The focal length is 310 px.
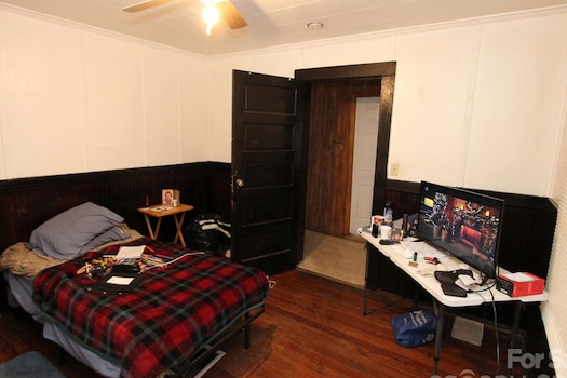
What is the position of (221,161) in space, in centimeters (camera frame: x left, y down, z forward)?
(84, -38, 417)

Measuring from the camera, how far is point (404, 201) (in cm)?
301

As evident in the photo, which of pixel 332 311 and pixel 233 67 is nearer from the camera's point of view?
pixel 332 311

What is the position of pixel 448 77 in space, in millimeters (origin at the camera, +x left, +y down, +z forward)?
(-1406, -957, 2683)

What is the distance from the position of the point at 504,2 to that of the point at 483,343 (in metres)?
2.56

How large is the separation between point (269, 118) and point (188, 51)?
151 centimetres

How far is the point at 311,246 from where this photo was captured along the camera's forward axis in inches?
177

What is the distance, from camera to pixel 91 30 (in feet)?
9.42

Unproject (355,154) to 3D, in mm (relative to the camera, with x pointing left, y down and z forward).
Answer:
(-1109, -530, 4831)

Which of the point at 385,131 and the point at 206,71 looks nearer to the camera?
the point at 385,131

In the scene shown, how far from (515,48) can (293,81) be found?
6.29ft

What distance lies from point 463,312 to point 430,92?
1954 mm

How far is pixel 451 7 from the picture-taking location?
2.31 m

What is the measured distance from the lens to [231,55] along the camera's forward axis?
12.7 feet

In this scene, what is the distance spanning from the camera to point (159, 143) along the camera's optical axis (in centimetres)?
366

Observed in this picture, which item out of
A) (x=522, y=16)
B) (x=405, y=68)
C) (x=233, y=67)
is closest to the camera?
(x=522, y=16)

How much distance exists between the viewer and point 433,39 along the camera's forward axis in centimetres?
271

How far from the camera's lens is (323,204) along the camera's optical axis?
5.16 m

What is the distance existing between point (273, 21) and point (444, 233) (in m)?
2.21

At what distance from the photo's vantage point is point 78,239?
2502 mm

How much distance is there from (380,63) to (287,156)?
1.32 metres

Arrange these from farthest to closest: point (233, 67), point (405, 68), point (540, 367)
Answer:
point (233, 67)
point (405, 68)
point (540, 367)

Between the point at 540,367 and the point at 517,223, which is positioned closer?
the point at 540,367
